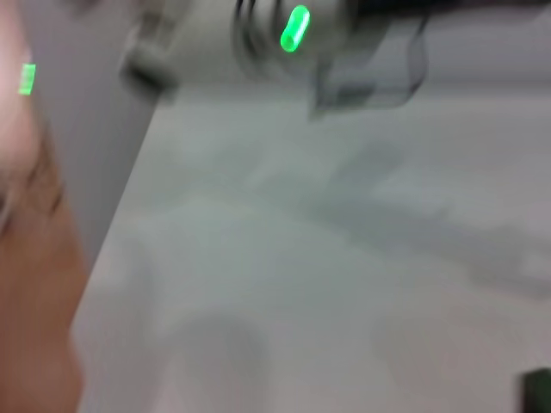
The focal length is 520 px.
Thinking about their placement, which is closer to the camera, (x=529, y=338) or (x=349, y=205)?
(x=529, y=338)

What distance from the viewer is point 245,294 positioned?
1.294 feet

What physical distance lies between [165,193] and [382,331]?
24.8 centimetres

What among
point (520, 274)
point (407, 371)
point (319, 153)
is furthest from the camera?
point (319, 153)

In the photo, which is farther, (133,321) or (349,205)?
(349,205)

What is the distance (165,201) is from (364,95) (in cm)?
30.9

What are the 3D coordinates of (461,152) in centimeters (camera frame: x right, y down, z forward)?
(19.9, -6.1, 58.0)

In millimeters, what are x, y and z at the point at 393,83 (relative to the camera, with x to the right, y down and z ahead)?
(142, -157, 663)

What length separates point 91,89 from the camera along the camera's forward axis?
62.7 cm

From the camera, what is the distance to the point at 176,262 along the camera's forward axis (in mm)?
422

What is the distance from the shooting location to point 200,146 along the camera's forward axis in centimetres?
57.2

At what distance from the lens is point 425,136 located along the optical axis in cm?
60.6

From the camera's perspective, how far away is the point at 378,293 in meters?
0.400

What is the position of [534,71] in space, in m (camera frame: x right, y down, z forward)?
(0.325, -0.176, 0.678)

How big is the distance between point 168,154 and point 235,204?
116mm

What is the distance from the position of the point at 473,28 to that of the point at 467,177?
0.674 feet

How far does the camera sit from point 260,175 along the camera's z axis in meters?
0.530

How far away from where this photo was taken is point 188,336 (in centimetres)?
36.1

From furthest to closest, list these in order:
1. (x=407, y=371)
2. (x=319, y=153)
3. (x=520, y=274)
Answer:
(x=319, y=153) → (x=520, y=274) → (x=407, y=371)

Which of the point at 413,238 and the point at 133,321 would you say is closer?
the point at 133,321

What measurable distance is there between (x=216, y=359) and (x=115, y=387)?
0.211 feet

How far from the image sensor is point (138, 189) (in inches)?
20.00

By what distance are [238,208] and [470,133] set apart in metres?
0.306
